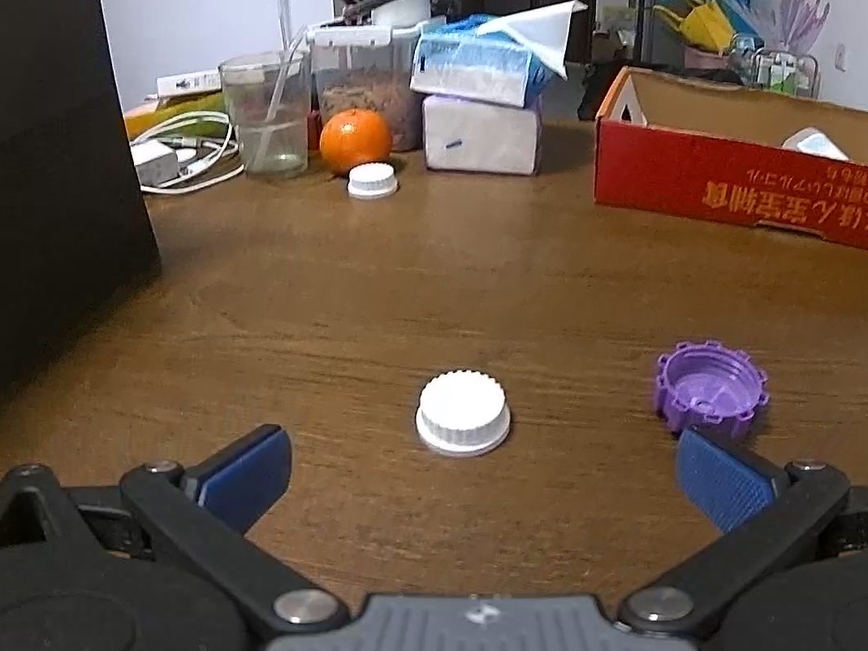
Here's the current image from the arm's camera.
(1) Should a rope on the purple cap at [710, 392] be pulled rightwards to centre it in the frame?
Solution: no
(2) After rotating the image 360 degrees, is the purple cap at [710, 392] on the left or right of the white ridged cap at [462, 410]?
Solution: right
